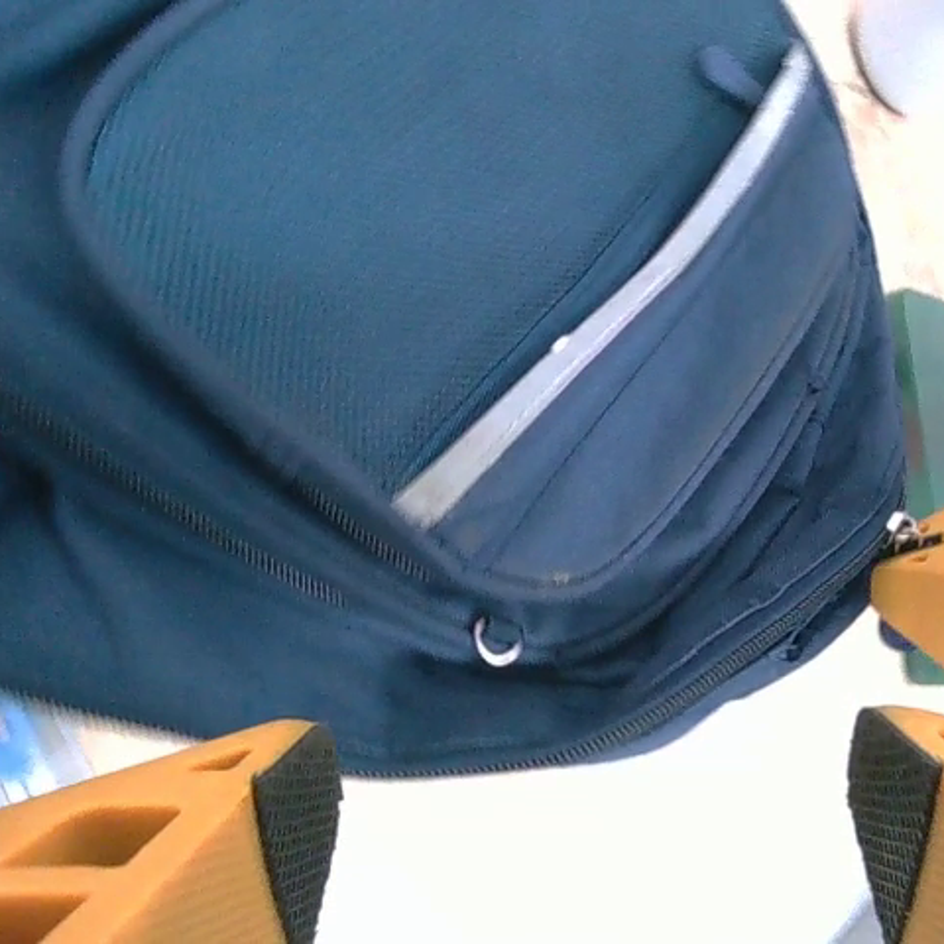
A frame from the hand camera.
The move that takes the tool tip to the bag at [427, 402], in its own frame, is 35 millimetres to the left, 10 millimetres up and 90 millimetres forward.
